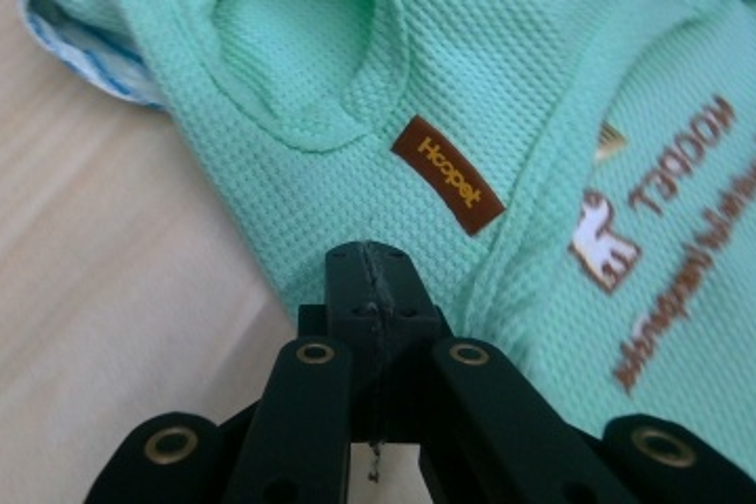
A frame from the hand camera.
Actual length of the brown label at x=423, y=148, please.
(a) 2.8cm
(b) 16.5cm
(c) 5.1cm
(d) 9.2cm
(a) 2.8cm
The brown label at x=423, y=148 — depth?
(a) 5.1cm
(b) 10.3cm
(b) 10.3cm
